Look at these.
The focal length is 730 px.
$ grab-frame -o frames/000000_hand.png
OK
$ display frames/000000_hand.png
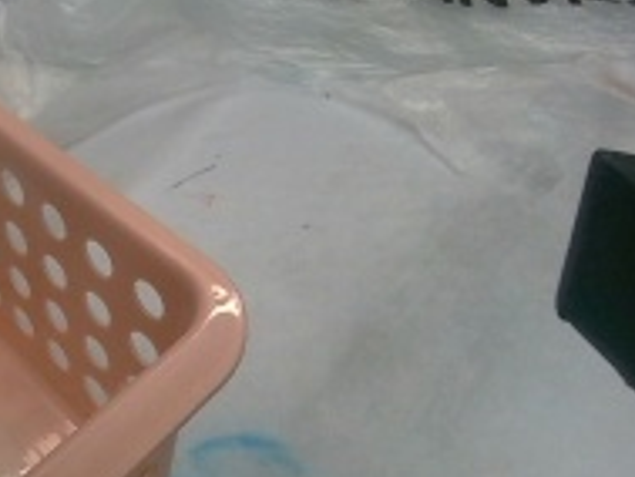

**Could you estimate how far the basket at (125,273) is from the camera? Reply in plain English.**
Somewhere near 14.2 cm.

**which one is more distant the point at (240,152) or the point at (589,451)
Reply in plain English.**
The point at (240,152), by depth.

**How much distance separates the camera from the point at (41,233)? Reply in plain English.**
15.7 cm from the camera.

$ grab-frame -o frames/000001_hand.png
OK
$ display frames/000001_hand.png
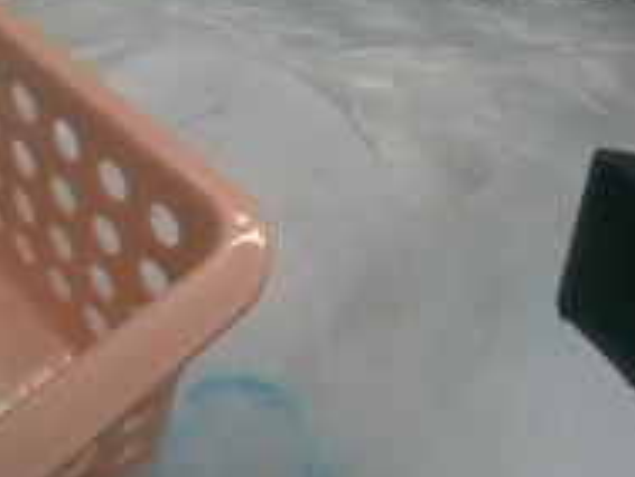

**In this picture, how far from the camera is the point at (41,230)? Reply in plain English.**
The camera is 16.7 cm from the point at (41,230).

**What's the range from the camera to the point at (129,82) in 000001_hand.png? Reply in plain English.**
Depth: 26.5 cm.

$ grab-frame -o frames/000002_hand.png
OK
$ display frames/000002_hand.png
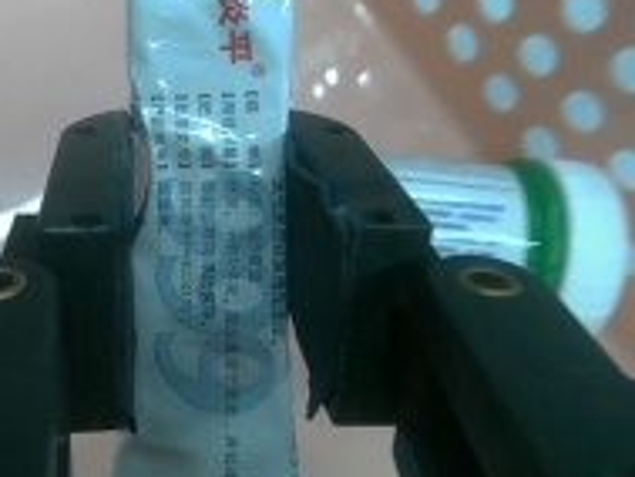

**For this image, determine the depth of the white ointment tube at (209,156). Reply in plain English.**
Its depth is about 9.0 cm.

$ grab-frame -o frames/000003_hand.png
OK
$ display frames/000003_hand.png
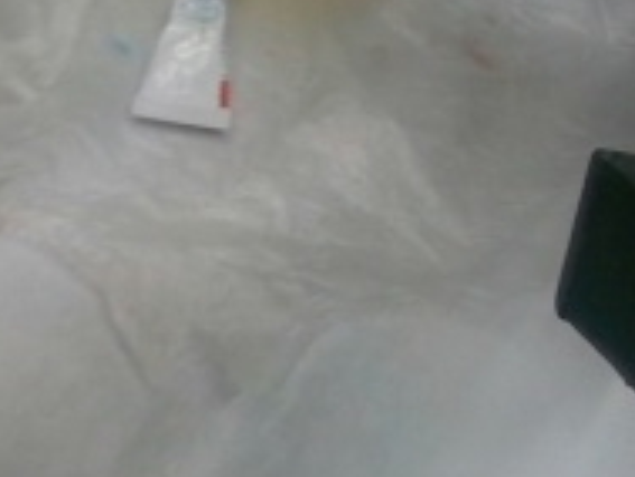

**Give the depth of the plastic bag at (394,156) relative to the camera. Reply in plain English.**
Looks like 27.0 cm.

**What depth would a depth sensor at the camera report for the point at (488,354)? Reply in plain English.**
About 23.0 cm.

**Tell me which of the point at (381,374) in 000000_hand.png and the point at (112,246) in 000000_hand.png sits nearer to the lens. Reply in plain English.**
It looks like the point at (112,246) in 000000_hand.png is nearer.

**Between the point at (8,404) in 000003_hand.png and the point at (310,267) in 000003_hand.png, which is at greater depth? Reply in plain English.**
The point at (310,267) in 000003_hand.png.

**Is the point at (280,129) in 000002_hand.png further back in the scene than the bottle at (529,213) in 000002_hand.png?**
Nope.

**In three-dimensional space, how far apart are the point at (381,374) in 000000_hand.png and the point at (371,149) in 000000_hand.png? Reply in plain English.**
That's roughly 10.6 cm.

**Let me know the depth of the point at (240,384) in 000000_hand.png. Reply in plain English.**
It's 21.2 cm away.

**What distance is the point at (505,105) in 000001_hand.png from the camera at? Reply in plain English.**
30.7 cm, roughly.

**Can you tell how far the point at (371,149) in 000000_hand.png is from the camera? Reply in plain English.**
Estimated at 30.0 cm.

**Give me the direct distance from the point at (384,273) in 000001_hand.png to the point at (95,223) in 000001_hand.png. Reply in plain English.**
About 10.8 cm, straight-line.

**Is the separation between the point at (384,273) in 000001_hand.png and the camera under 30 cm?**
Yep.

